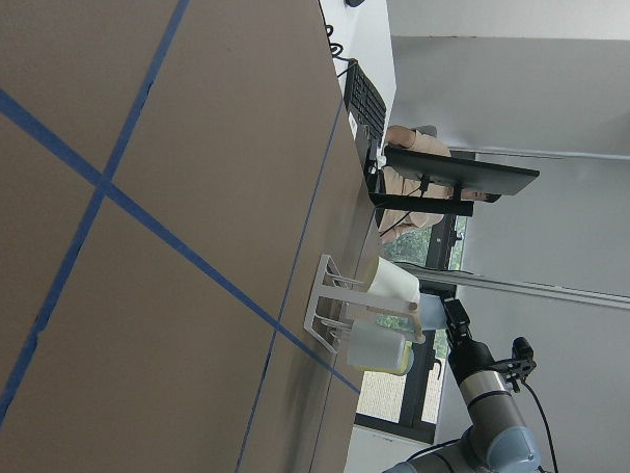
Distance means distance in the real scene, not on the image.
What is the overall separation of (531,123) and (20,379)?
284.2 cm

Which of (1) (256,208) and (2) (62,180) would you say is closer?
(2) (62,180)

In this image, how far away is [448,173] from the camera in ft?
3.665

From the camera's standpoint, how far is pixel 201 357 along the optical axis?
0.480m

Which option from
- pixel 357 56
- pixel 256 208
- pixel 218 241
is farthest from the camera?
pixel 357 56

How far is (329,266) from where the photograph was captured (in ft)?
2.859

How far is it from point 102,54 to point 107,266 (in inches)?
5.51

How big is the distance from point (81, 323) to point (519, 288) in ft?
4.217

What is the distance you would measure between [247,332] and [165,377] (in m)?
0.162

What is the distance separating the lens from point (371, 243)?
1.215m

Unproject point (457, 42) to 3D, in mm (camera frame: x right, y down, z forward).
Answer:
(662, -904, 2265)

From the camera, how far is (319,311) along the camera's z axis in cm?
84.5

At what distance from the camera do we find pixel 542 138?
277.4 centimetres

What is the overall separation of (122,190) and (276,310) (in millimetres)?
357

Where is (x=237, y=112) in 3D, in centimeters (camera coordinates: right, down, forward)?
(-7.7, -12.2, 47.9)

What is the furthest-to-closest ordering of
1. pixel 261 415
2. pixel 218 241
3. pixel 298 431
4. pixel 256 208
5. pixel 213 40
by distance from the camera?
pixel 298 431 → pixel 261 415 → pixel 256 208 → pixel 218 241 → pixel 213 40

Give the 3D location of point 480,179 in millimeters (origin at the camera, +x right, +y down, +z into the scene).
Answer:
(378, -131, 1113)

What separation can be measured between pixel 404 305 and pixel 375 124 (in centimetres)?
83.0

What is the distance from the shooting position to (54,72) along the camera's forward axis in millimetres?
274

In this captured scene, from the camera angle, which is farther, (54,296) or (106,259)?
(106,259)

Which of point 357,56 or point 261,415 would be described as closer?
point 261,415

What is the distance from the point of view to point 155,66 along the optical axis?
0.356m

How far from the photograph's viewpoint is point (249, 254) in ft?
1.815
